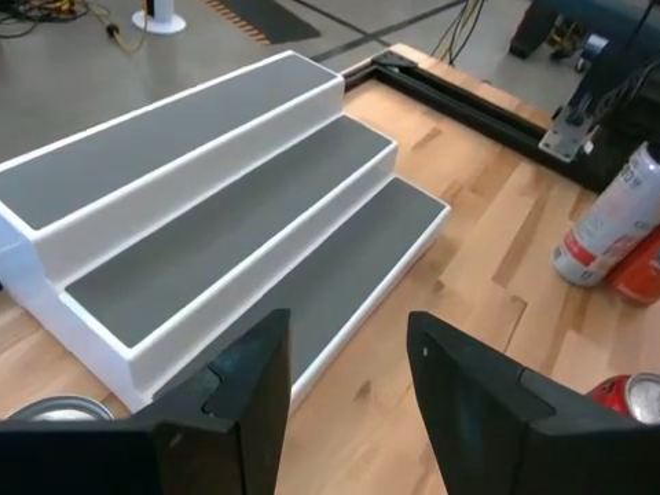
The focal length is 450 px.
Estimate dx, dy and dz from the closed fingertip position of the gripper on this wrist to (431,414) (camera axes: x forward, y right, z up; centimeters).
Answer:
(-1.8, 1.5, -1.4)

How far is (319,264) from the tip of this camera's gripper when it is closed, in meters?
0.28

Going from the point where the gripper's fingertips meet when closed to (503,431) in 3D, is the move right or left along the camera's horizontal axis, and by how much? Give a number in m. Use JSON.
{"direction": "right", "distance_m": 0.020}

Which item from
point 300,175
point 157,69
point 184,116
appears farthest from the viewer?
point 157,69

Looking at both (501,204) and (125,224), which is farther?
(501,204)

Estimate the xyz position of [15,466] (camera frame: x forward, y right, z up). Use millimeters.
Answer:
(34, -25, -18)

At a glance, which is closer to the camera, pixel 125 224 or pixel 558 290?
pixel 125 224

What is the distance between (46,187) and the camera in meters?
0.28

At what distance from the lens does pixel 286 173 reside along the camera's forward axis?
1.309ft

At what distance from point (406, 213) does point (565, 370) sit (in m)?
0.21

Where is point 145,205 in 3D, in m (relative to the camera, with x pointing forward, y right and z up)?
(0.307, -0.130, 0.029)

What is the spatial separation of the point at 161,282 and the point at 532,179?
20.93 inches

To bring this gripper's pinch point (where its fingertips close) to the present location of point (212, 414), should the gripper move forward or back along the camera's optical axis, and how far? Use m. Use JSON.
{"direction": "back", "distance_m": 0.052}

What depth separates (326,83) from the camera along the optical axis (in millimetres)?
447

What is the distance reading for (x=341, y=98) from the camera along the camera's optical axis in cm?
47.5

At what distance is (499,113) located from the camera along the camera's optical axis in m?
0.71

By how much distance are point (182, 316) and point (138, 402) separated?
63 millimetres

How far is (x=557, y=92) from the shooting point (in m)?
3.06

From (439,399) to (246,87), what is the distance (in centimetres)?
38.4

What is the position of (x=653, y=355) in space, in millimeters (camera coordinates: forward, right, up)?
(454, 323, -108)

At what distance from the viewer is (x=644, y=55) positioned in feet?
2.73

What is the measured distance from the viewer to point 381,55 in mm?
752

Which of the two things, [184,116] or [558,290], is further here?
[558,290]

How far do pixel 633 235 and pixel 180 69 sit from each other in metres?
2.31

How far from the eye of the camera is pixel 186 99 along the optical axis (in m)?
0.38

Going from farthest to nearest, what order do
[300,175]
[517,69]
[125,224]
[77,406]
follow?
[517,69] → [300,175] → [125,224] → [77,406]

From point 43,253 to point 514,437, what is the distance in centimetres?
27.5
